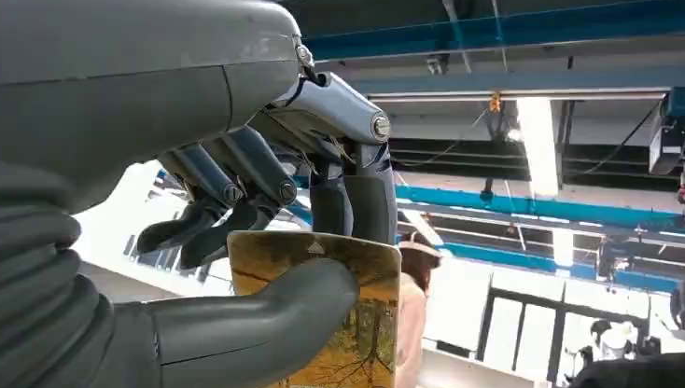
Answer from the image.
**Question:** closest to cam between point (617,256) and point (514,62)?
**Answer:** point (514,62)

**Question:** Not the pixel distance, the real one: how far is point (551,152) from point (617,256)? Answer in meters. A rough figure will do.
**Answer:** ~1.4 metres

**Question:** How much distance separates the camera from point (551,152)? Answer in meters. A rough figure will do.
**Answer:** ~2.6 metres

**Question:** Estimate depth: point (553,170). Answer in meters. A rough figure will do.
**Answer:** ~2.8 metres

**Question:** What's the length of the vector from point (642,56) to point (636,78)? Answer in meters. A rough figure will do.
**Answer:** ~0.6 metres

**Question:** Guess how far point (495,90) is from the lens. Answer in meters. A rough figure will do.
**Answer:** ~2.3 metres

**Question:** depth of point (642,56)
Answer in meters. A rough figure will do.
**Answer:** ~2.4 metres

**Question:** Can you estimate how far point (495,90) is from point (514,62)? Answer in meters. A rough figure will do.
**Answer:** ~0.6 metres

